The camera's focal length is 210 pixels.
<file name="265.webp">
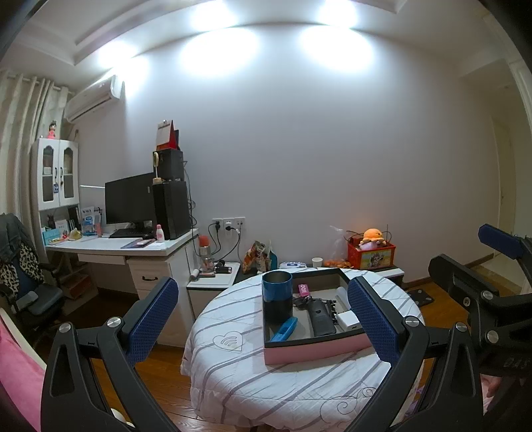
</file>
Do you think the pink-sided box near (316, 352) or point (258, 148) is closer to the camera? pink-sided box near (316, 352)
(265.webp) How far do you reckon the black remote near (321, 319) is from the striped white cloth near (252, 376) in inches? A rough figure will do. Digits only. 8
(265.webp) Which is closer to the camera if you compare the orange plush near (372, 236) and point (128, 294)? orange plush near (372, 236)
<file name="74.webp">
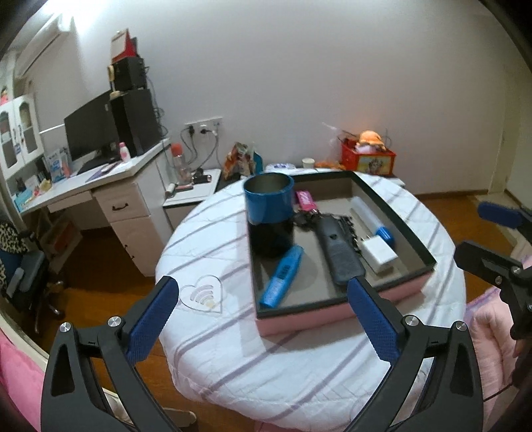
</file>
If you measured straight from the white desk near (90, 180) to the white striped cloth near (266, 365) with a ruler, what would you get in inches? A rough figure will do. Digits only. 44
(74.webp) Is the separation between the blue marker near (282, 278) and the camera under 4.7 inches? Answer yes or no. no
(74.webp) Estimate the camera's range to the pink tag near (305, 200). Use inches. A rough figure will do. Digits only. 15
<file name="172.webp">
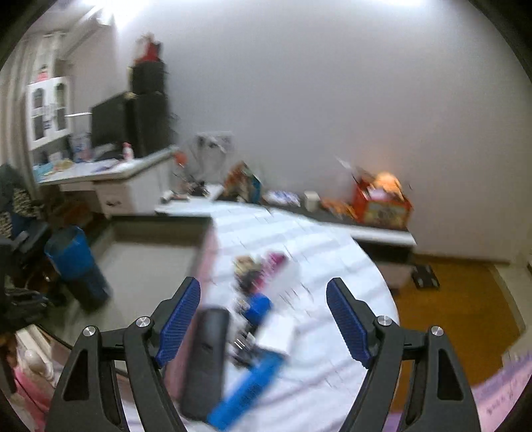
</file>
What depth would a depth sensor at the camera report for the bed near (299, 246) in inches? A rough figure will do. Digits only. 15
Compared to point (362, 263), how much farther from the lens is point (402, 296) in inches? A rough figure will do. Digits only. 26
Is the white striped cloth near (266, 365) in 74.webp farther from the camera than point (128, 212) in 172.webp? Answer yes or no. no
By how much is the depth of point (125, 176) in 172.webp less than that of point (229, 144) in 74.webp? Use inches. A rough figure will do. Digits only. 17
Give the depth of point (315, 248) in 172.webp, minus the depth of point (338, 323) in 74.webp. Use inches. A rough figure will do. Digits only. 6
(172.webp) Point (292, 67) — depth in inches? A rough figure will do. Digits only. 33
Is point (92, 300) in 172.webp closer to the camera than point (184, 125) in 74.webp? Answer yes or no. yes
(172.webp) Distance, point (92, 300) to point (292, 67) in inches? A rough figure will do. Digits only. 47
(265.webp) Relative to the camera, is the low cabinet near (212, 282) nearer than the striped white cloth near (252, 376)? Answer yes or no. no
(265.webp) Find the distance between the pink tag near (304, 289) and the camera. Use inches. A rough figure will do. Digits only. 21
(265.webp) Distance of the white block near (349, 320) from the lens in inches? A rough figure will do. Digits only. 14
